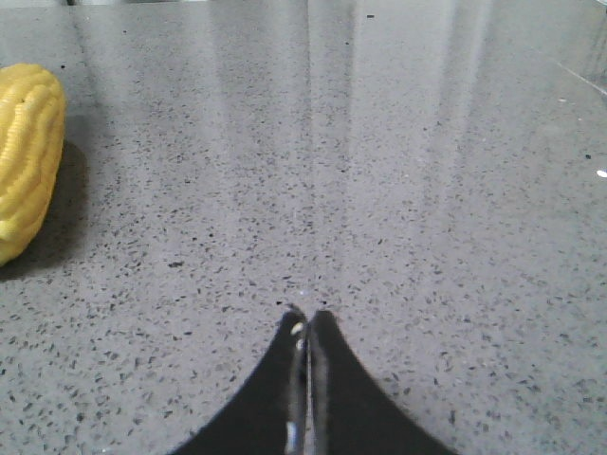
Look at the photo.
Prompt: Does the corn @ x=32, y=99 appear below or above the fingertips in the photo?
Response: above

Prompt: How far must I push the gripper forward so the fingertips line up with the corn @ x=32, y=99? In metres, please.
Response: 0.15 metres

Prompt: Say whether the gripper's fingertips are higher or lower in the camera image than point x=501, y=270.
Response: lower

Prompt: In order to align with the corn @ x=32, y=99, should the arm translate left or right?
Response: left

